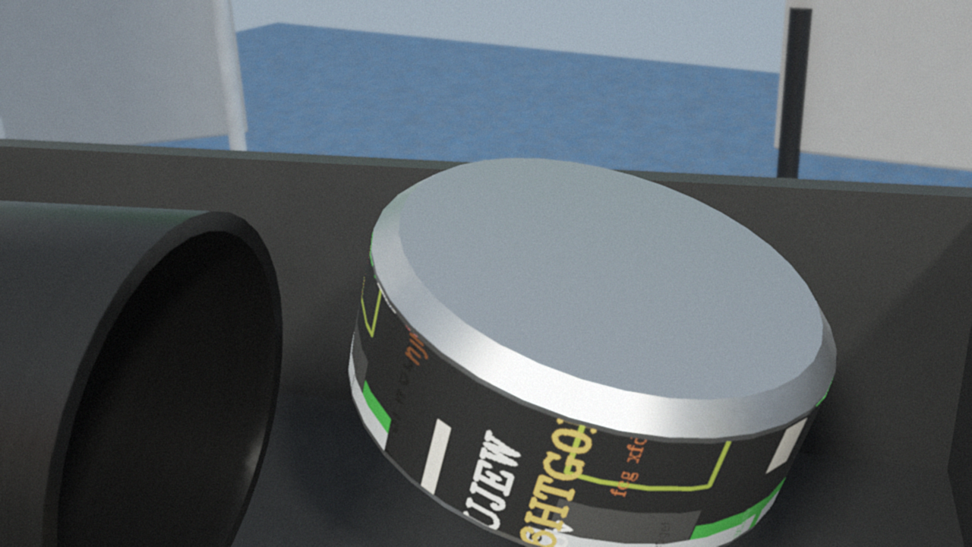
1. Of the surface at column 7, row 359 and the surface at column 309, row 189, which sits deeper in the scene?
surface at column 309, row 189
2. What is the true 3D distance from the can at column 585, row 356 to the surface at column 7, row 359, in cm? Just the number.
8.0
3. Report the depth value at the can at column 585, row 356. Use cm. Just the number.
15.9
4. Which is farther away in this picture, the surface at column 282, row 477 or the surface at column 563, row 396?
surface at column 282, row 477
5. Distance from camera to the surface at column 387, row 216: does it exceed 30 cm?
no
